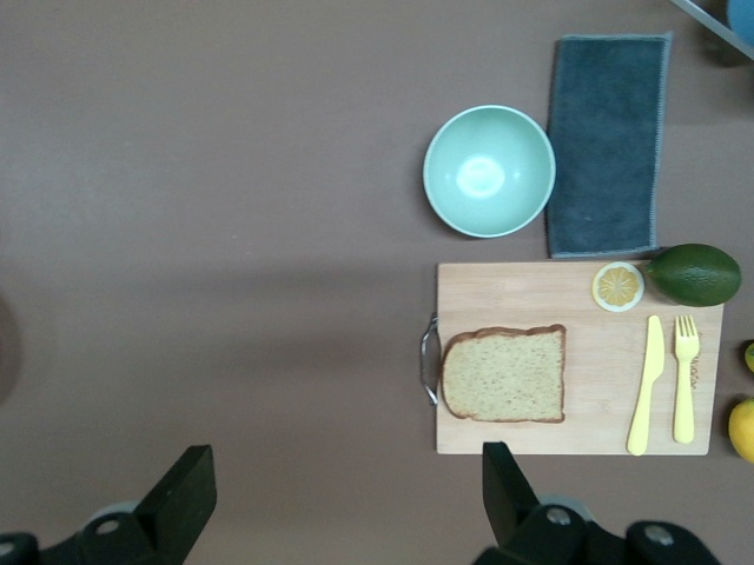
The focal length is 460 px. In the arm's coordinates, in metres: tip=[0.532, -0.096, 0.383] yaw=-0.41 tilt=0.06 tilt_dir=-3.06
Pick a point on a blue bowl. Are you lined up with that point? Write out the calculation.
Blue bowl: at (490, 158)
Spot straight below the gripper: (385, 287)
Gap right in the picture ≈ 0.118 m
Gap up in the picture ≈ 0.145 m
Picture right, in the arm's axes = (cos(yaw), sin(yaw)) = (cos(-0.41), sin(-0.41)) = (0.917, -0.399)
Picture up, in the arm's axes = (-sin(yaw), cos(yaw)) = (0.399, 0.917)
Move = gap right × picture right + gap up × picture up = 0.118 × (0.917, -0.399) + 0.145 × (0.399, 0.917) = (0.166, 0.086) m
New position = tip + move = (0.532, -0.096) + (0.166, 0.086) = (0.698, -0.010) m
Length of the move = √(0.166² + 0.086²) = 0.187 m
Lined up (within 0.02 m)? 0.187 ≥ 0.02, so no
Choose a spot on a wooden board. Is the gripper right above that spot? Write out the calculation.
Wooden board: at (480, 294)
Spot straight below the gripper: (385, 287)
Gap right in the picture ≈ 0.111 m
Gap up in the picture ≈ -0.009 m
Picture right, in the arm's axes = (cos(yaw), sin(yaw)) = (cos(-0.41), sin(-0.41)) = (0.917, -0.399)
Picture up, in the arm's axes = (-sin(yaw), cos(yaw)) = (0.399, 0.917)
Move = gap right × picture right + gap up × picture up = 0.111 × (0.917, -0.399) + (-0.009) × (0.399, 0.917) = (0.098, -0.053) m
New position = tip + move = (0.532, -0.096) + (0.098, -0.053) = (0.630, -0.149) m
Length of the move = √(0.098² + (-0.053)²) = 0.111 m
Lined up (within 0.02 m)? 0.111 ≥ 0.02, so no
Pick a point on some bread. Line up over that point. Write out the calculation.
Bread: at (501, 371)
Spot straight below the gripper: (385, 287)
Gap right in the picture ≈ 0.134 m
Gap up in the picture ≈ -0.095 m
Picture right, in the arm's axes = (cos(yaw), sin(yaw)) = (cos(-0.41), sin(-0.41)) = (0.917, -0.399)
Picture up, in the arm's axes = (-sin(yaw), cos(yaw)) = (0.399, 0.917)
Move = gap right × picture right + gap up × picture up = 0.134 × (0.917, -0.399) + (-0.095) × (0.399, 0.917) = (0.085, -0.141) m
New position = tip + move = (0.532, -0.096) + (0.085, -0.141) = (0.617, -0.237) m
Length of the move = √(0.085² + (-0.141)²) = 0.165 m
Lined up to begin with (within 0.02 m)? 0.165 ≥ 0.02, so no
